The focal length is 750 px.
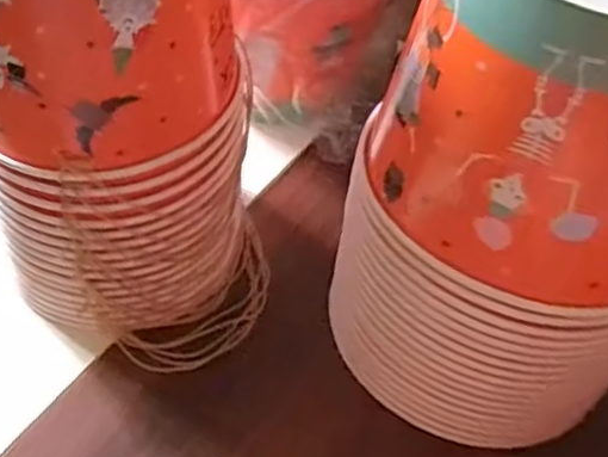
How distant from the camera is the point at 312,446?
0.445 metres

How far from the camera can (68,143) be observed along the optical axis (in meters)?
0.347

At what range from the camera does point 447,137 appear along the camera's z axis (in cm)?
32.5

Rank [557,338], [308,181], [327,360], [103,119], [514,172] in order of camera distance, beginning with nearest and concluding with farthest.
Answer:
1. [514,172]
2. [103,119]
3. [557,338]
4. [327,360]
5. [308,181]

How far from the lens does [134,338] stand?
1.535ft

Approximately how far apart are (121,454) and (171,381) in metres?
0.053

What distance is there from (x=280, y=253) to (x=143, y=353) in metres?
0.117

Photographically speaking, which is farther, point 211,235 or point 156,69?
point 211,235

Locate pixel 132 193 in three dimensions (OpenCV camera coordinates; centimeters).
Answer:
(-8.8, -1.8, 37.7)

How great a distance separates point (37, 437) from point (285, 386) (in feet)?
0.491

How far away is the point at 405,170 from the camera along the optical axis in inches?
13.93

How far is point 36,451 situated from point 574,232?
303mm

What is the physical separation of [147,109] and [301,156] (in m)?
0.255

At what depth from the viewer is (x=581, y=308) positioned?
35.8cm

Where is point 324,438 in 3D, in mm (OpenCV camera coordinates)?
(10, 119, 448)

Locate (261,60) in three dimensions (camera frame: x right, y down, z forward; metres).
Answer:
(-0.032, -0.125, 0.555)

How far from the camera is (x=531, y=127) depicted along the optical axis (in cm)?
29.6

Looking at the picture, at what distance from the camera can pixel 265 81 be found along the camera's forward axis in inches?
22.36

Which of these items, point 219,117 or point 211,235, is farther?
point 211,235

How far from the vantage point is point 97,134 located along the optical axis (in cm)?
34.7

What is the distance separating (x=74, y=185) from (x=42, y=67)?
66 millimetres

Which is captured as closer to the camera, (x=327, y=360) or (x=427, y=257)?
(x=427, y=257)

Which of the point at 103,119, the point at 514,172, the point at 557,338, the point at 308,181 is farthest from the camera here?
the point at 308,181
